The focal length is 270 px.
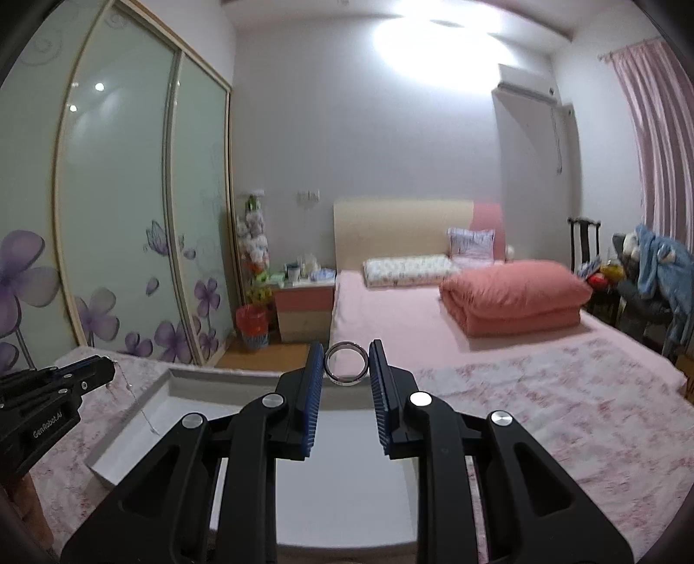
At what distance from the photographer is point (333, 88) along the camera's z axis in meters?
1.853

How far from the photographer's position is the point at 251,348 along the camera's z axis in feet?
6.208

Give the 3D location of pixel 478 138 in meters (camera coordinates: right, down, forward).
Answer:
(1.173, -1.280, 1.927)

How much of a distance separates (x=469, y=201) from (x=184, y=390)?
7.654 ft

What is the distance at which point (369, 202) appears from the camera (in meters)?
2.039

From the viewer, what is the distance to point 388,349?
3.339ft

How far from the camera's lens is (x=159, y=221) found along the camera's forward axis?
119.6cm

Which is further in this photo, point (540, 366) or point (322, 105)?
point (322, 105)

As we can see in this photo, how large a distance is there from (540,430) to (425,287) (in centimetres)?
150.1

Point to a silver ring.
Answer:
[347,363]

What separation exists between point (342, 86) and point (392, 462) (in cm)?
246.3

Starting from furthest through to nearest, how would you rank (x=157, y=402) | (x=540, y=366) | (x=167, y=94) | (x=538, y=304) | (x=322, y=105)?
1. (x=322, y=105)
2. (x=167, y=94)
3. (x=538, y=304)
4. (x=540, y=366)
5. (x=157, y=402)

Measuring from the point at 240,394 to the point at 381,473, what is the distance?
0.197 m

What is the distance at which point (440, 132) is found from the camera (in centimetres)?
193.2

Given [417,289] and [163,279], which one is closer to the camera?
[163,279]

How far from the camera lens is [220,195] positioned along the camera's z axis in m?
1.912

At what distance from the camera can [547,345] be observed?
866mm

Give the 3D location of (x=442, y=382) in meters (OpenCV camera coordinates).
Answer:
(0.126, 0.132, 0.322)
